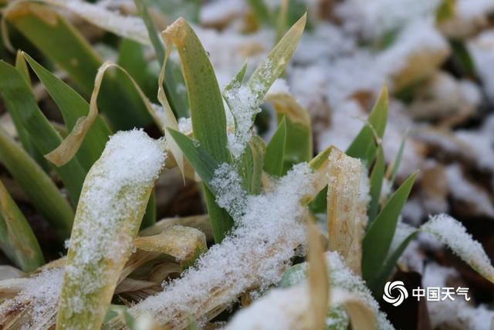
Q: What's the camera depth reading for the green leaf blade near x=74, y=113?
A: 16 in
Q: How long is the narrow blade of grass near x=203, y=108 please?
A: 4 in
